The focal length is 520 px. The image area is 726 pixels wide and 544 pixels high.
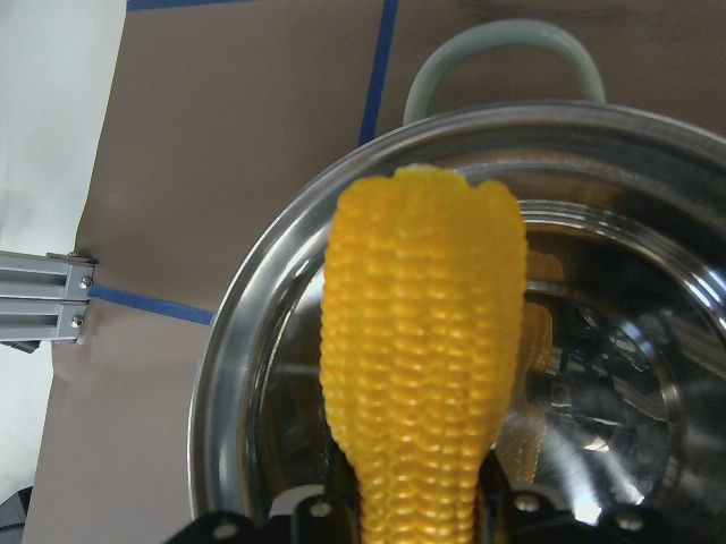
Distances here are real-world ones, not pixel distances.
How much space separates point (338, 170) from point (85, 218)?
1.036 feet

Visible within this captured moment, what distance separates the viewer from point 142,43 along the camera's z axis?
1.378 feet

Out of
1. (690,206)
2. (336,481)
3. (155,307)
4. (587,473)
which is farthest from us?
(155,307)

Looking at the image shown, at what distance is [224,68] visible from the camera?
0.388 metres

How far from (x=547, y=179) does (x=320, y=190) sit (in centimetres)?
8.4

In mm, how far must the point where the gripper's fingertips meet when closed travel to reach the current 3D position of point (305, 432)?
93

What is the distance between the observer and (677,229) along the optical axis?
0.605 ft

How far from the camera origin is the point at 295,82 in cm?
36.4

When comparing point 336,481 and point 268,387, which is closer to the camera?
point 336,481

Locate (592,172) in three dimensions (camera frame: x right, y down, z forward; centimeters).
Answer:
(7.7, -3.4, 17.9)

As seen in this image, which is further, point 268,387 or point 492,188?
point 268,387

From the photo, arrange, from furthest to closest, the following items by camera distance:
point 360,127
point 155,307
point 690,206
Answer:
point 155,307 → point 360,127 → point 690,206

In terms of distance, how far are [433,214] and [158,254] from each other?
0.325 m

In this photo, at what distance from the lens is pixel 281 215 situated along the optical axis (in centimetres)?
20.6

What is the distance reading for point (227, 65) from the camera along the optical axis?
15.22 inches

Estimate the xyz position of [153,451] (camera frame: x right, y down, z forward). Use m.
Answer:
(-0.155, 0.131, 0.380)

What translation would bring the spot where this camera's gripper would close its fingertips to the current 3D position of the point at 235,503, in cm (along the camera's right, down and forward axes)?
(-6.6, 3.6, 5.2)

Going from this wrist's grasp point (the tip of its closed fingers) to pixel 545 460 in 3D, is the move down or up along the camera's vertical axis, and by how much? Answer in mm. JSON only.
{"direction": "down", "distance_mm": 31}

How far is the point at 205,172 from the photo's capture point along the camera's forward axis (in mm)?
385

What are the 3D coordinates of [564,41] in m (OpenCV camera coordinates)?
(0.069, -0.081, 0.185)

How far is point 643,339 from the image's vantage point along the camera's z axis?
23.0 centimetres

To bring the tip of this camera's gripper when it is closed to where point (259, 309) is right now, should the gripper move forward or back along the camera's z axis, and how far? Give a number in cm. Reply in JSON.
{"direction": "forward", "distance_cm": 5.5}

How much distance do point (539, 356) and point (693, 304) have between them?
6.9cm

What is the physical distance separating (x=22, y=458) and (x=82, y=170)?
0.293m

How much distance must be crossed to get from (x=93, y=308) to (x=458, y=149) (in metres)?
0.343

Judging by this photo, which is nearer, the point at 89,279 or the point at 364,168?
the point at 364,168

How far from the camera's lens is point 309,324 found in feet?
0.758
